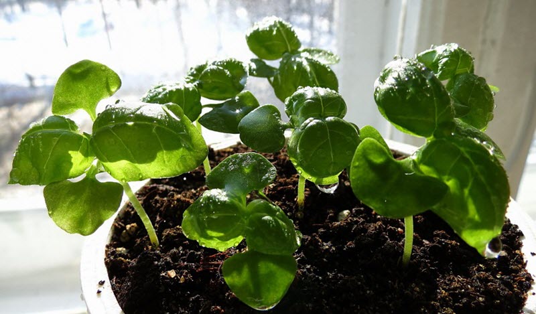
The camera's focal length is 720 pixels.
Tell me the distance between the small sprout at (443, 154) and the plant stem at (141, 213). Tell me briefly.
Estimated: 8.1 centimetres.
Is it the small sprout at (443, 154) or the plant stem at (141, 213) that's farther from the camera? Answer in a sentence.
My answer is the plant stem.
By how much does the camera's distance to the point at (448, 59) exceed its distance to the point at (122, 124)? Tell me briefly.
by 2.5 centimetres
